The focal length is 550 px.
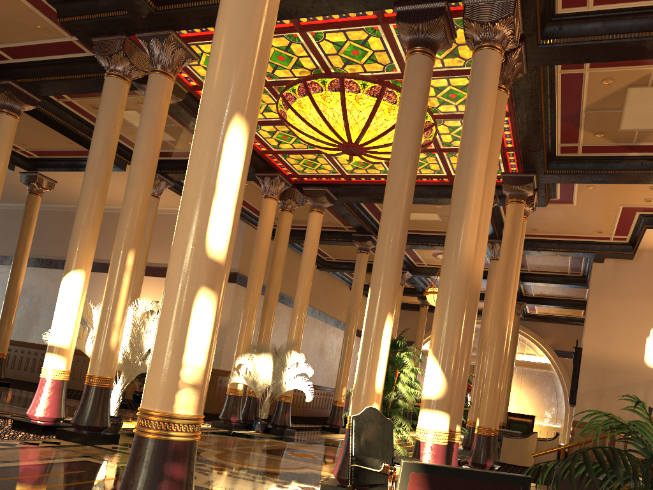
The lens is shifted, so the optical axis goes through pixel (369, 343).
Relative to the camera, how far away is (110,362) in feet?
25.2

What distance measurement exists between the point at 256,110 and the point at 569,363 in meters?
25.3

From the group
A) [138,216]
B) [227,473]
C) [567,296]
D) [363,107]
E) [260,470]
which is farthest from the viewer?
[567,296]

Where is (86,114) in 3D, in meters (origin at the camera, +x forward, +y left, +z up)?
(11.78, 6.10, 4.87)

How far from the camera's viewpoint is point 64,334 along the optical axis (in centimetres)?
795

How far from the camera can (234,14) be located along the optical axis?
3294 millimetres

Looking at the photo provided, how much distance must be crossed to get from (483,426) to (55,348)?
7296mm

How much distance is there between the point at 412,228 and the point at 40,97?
952cm

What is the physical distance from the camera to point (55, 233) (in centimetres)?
1972

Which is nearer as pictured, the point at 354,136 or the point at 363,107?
the point at 363,107

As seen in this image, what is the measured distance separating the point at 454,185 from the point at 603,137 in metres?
4.83

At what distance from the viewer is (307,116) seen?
9.64 metres

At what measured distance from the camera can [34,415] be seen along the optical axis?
7.73 metres

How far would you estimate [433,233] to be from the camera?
16.4 metres

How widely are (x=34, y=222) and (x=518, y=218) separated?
13053 mm

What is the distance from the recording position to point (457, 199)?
6296 millimetres

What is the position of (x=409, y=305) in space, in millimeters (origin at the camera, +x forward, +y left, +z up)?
(28566, -2011, 1952)

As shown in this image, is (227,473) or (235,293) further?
(235,293)

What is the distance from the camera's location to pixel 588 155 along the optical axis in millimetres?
10378

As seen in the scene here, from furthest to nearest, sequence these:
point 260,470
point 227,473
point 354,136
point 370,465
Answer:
point 354,136, point 260,470, point 227,473, point 370,465

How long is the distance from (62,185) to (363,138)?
12286mm

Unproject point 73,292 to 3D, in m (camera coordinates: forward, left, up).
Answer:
(8.01, 4.29, 0.74)

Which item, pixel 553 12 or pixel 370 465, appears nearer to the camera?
pixel 370 465
